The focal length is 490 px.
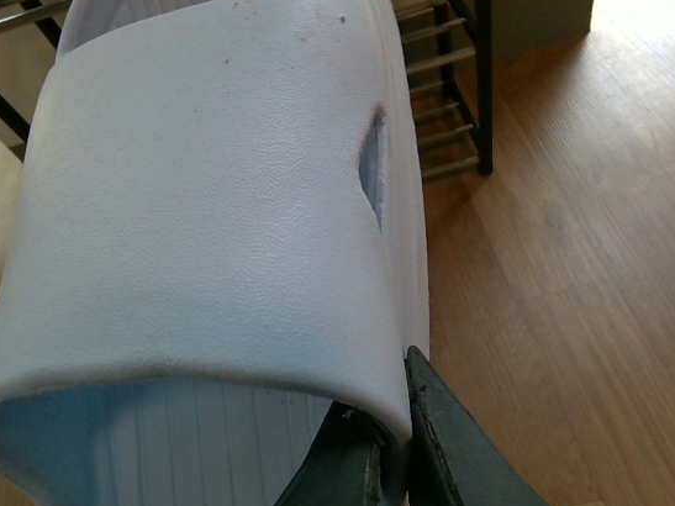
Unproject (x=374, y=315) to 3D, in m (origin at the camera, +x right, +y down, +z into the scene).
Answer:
(0.006, 0.010, 0.077)

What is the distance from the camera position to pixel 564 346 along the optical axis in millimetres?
537

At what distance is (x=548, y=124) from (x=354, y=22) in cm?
70.0

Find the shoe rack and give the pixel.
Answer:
[483,62]

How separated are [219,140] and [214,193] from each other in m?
0.01

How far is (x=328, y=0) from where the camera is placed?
103mm

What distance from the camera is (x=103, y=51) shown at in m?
0.11

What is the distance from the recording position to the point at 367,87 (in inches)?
3.78

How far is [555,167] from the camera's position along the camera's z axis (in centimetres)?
66.6

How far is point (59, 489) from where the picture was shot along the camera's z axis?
104mm

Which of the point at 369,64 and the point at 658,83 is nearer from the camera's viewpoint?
the point at 369,64

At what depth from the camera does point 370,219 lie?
8.6cm

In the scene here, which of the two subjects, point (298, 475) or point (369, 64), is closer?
point (298, 475)

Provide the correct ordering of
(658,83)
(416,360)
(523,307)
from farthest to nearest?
(658,83)
(523,307)
(416,360)

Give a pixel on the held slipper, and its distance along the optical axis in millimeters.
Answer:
[202, 198], 79 millimeters

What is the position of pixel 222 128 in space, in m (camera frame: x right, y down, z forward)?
(-0.020, -0.022, 0.086)

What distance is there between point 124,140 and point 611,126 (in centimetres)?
74.8

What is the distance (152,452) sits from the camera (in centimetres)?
12.3

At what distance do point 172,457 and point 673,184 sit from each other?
689mm
